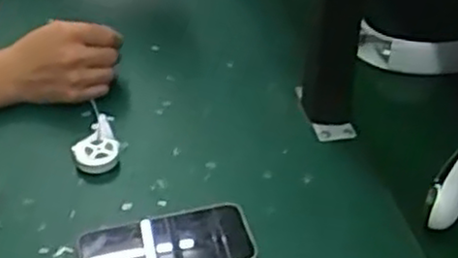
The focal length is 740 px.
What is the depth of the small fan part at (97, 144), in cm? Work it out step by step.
Opposite edges: (100, 113), (100, 174)
Physical size ≈ 6.4 cm
Apparent size = 174 − 113 = 61 px
Distance from the camera = focal length × physical size ÷ apparent size = 740 × 6.4 ÷ 61 = 77.6 cm
